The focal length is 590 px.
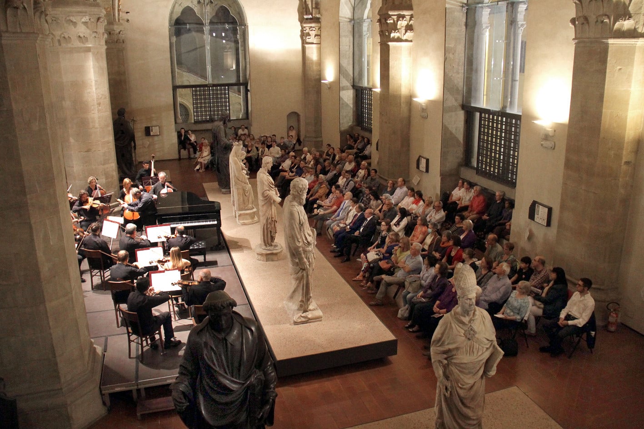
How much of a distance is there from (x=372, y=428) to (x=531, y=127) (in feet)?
21.6

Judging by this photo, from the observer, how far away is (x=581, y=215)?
902 centimetres

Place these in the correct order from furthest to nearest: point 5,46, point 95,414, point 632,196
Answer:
point 632,196 → point 95,414 → point 5,46

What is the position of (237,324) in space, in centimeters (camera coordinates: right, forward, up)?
(-65, 450, -84)

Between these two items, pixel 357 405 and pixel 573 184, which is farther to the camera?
pixel 573 184

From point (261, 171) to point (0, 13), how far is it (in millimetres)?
5995

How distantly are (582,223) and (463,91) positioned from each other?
596 centimetres

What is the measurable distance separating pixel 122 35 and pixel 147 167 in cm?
747

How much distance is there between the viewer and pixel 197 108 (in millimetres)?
24141

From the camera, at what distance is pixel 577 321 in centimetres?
807

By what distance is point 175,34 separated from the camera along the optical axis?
23062 mm

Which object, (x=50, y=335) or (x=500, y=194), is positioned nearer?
(x=50, y=335)

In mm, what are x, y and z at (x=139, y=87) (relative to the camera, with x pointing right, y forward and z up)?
(-6962, 22594, 4861)

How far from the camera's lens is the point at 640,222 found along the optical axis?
8680mm

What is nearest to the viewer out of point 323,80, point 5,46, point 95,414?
point 5,46

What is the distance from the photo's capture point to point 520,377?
7.83 m

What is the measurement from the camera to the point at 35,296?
6.45 meters

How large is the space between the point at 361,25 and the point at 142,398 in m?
16.5

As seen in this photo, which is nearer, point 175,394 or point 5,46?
point 175,394

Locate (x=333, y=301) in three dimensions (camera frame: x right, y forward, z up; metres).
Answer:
(0.19, 9.62, -1.41)

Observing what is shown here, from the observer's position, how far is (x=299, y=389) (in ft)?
25.5

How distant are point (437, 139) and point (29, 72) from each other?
33.2 feet

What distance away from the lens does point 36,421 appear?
6695mm
